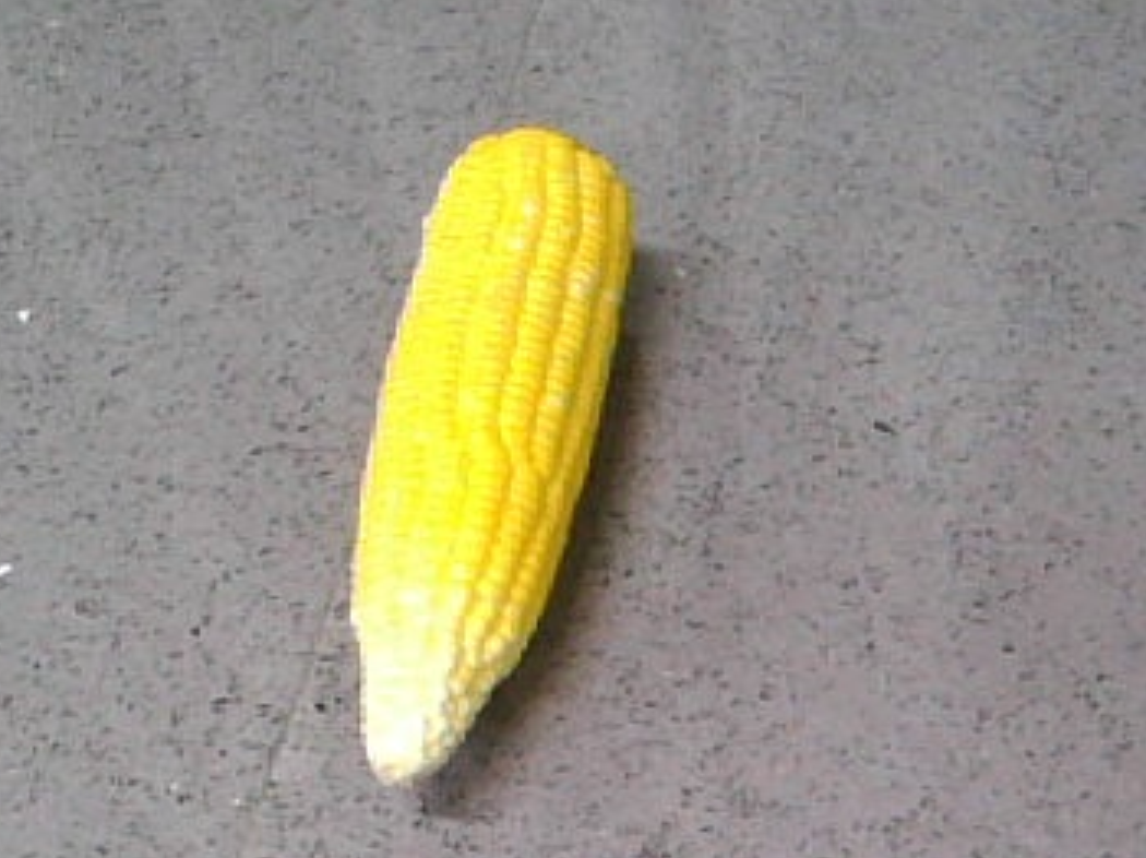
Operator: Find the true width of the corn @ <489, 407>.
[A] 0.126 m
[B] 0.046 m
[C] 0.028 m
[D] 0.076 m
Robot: B
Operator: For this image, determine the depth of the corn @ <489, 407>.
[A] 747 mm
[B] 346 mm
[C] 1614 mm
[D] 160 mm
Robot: B
